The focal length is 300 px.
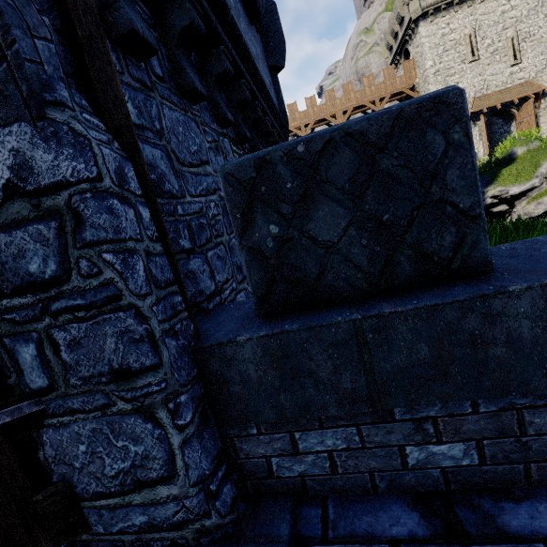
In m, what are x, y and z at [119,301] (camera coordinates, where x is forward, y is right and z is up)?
(1.41, -0.74, -0.13)

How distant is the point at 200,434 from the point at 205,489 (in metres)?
0.29

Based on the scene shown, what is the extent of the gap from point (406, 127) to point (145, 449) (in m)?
2.15

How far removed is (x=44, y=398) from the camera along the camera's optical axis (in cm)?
159

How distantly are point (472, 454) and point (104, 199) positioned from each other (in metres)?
2.23

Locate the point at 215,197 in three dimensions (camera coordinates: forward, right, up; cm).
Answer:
(332, -65, 85)

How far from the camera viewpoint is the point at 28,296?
147 centimetres

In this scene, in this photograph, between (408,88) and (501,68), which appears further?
(408,88)

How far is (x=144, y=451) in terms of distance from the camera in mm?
1541

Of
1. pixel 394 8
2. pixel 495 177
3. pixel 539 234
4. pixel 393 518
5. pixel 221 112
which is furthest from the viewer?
pixel 394 8

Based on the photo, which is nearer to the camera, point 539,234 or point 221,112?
point 221,112

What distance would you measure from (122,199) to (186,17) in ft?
8.25

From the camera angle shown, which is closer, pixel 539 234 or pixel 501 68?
pixel 539 234

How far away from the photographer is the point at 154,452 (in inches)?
60.4

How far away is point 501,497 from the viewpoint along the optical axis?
5.10ft

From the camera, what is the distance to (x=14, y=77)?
1.23 m

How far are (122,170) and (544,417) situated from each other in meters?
2.40

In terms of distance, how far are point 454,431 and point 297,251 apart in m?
1.25

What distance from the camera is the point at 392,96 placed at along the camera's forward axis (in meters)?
32.6

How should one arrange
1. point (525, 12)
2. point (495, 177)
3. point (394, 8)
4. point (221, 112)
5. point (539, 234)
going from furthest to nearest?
point (394, 8), point (525, 12), point (495, 177), point (539, 234), point (221, 112)

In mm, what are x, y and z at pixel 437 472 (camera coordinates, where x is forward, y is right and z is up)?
(1639, 878, -1066)

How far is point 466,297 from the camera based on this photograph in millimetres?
1438

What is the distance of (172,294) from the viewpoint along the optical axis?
66.1 inches
